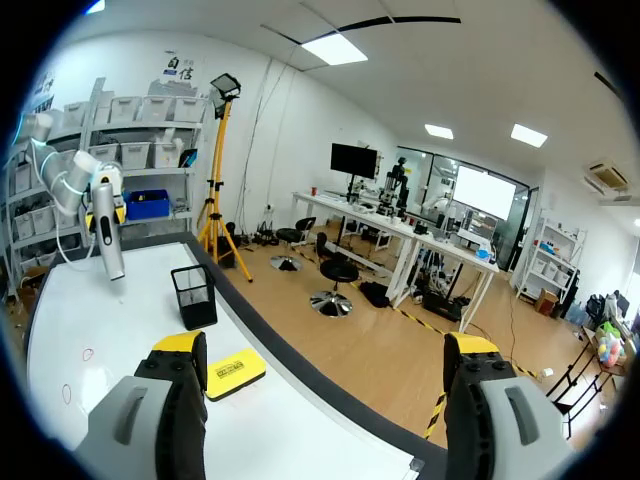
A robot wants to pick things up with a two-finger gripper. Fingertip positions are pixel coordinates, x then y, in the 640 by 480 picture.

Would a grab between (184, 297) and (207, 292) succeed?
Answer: No

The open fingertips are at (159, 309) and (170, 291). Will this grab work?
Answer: No

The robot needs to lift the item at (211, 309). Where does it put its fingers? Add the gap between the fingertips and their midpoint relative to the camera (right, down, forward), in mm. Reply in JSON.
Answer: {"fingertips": [[174, 299], [217, 291]], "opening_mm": 90, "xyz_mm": [-238, 93, 328]}

